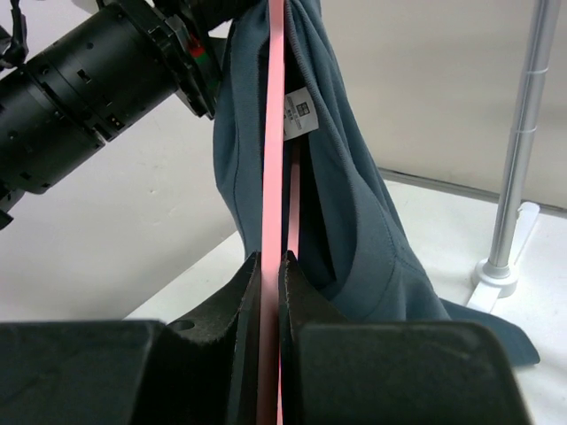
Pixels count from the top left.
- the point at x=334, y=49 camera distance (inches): 31.1
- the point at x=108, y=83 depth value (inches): 7.4
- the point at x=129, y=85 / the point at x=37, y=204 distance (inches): 20.2
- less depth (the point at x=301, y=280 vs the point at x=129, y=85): point at x=301, y=280
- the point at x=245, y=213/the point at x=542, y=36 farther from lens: point at x=542, y=36
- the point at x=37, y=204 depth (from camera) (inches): 22.9
